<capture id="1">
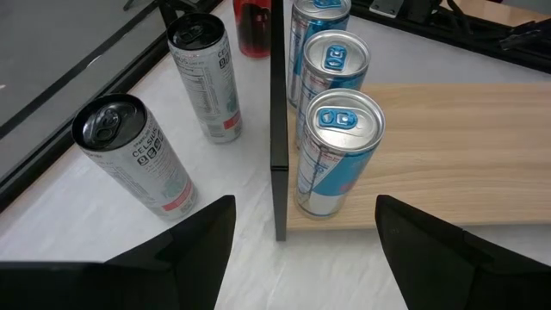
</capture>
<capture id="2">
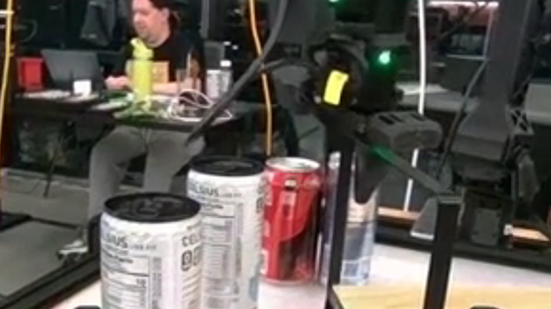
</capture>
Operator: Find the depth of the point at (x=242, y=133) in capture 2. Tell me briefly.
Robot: Looks like 96.9 inches.
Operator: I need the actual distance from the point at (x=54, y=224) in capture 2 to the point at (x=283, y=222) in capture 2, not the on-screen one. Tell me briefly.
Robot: Best guess: 118.6 inches.
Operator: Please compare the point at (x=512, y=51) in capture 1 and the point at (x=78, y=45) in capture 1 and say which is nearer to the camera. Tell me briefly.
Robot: The point at (x=512, y=51) in capture 1, I think.
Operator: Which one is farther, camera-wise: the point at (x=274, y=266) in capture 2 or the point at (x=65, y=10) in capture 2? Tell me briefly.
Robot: The farther one is the point at (x=65, y=10) in capture 2.
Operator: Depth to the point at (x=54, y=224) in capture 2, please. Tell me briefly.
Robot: I'd say 131.7 inches.
